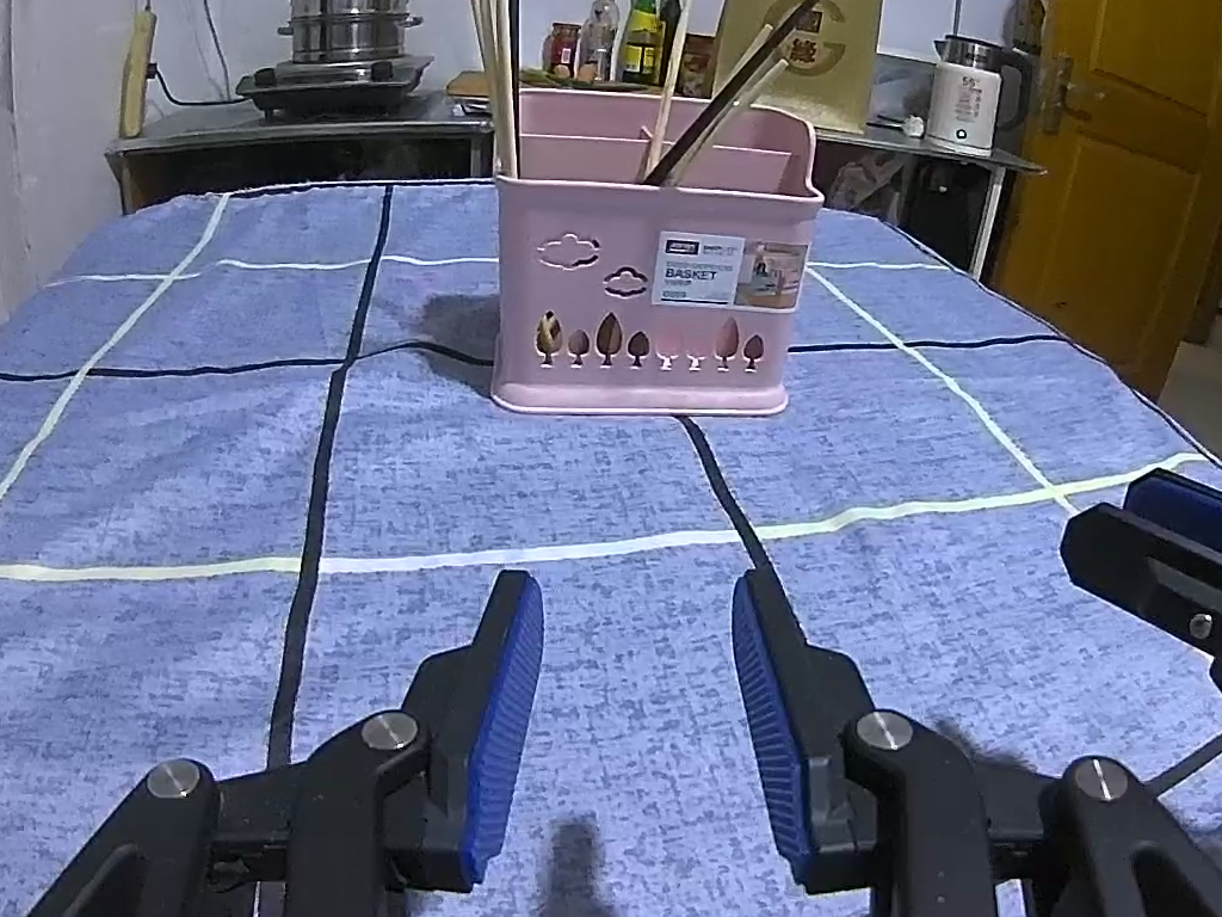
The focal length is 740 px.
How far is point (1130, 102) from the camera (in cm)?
137.0
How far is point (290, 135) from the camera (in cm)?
110.3
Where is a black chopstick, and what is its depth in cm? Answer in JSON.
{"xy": [727, 102], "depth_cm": 28.4}
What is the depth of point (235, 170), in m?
1.256
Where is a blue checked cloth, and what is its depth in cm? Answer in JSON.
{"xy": [65, 591], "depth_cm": 19.9}
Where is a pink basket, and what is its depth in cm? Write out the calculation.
Location: (635, 295)
Edge pixels: (499, 249), (808, 257)
Apparent size = sqrt((808 - 499)**2 + (257 - 249)**2) = 309 px
True size ~ 14.0 cm
Depth = focal length * true size / apparent size = 740 * 14.0 / 309 = 33.5 cm
